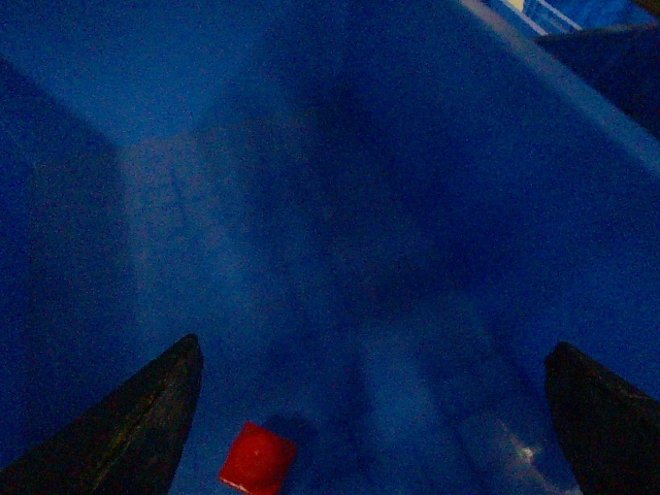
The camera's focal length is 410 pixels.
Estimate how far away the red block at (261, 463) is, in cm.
20.5
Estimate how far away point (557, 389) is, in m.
0.095
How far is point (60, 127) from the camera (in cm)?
35.9
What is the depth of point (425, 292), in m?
0.320
